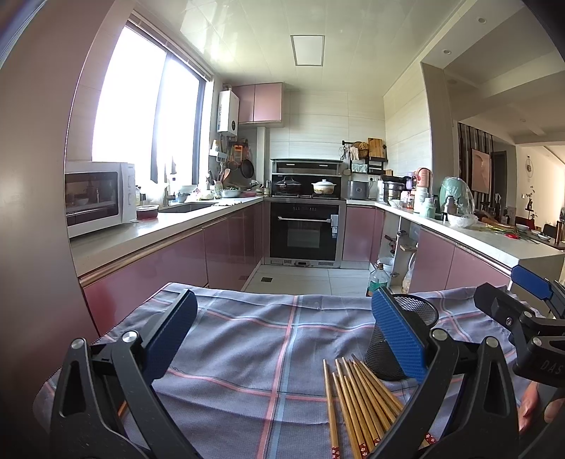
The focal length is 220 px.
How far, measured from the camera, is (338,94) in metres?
2.484

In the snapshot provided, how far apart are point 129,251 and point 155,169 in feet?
4.039

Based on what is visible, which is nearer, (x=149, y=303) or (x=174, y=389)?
(x=174, y=389)

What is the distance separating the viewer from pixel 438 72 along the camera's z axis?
1220mm

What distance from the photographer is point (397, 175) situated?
2.242 m

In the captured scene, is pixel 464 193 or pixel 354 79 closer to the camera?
pixel 464 193

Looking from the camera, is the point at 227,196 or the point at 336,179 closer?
the point at 227,196

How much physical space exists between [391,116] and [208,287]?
2.719 m

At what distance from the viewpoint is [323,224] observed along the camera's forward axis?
92.34 inches

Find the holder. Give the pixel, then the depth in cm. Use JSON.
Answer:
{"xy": [382, 355], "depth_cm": 22.5}

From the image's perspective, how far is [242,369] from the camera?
0.244 metres

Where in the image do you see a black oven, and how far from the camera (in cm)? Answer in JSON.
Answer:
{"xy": [305, 230], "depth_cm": 239.4}

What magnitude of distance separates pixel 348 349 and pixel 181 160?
2.146 metres

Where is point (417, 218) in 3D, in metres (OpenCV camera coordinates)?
(0.859, -0.063, 1.215)

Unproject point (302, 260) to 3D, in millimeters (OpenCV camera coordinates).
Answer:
(207, 361, 2469)

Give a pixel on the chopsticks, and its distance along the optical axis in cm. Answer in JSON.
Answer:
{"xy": [360, 403], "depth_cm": 18.3}

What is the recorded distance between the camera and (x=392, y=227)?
1845 mm

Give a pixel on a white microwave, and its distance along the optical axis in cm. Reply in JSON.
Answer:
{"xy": [100, 197], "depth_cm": 56.6}

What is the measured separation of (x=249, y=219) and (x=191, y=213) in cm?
87.5

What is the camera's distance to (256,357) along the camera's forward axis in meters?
0.269

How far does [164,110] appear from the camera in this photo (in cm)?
146.6

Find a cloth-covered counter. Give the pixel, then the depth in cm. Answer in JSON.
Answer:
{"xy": [247, 339], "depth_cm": 31.0}
